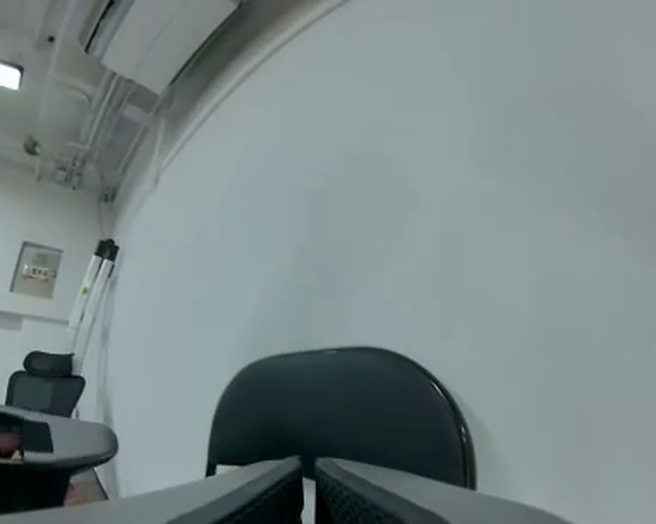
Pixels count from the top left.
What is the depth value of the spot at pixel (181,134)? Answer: 145.8cm
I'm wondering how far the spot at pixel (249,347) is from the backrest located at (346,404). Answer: 26.2cm
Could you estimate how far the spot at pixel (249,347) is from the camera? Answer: 48.0cm
